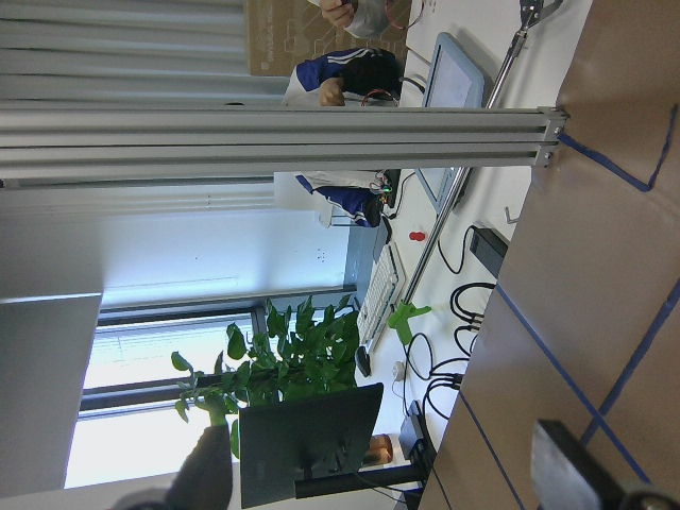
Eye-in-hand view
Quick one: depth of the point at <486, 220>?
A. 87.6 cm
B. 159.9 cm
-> A.
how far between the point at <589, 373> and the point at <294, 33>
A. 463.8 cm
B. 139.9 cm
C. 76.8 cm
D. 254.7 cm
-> D.
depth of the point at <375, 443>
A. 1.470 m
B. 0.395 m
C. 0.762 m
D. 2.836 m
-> A.
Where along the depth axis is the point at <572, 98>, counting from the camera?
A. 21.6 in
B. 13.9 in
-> A.
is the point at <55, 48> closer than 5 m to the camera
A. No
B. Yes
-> B.
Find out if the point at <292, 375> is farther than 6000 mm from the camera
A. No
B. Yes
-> A.
